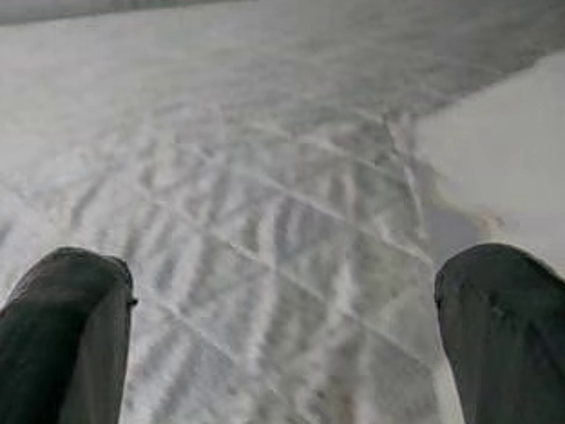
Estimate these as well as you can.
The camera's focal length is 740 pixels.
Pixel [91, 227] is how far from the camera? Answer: Around 70.8 cm.
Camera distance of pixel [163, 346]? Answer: Maybe 54.8 cm.
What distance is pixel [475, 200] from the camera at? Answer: Depth: 45.4 cm.
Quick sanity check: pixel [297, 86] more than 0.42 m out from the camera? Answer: Yes
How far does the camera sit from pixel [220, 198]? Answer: It's 73.1 cm away.
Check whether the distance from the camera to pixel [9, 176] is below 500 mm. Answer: No
